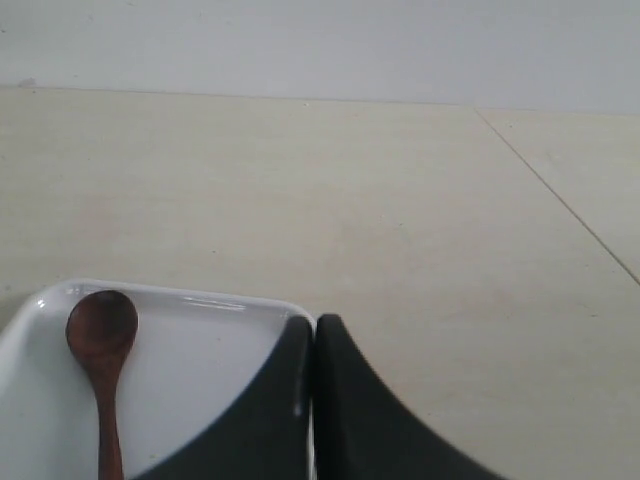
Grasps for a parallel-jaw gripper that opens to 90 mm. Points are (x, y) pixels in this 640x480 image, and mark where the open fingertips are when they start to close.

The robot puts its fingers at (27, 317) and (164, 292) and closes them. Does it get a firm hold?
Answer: No

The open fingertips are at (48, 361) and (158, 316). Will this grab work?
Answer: Yes

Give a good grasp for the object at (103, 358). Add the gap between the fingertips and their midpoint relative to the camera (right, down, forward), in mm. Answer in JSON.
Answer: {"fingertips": [[47, 351], [156, 320]], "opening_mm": 65, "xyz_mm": [-137, 75, 319]}

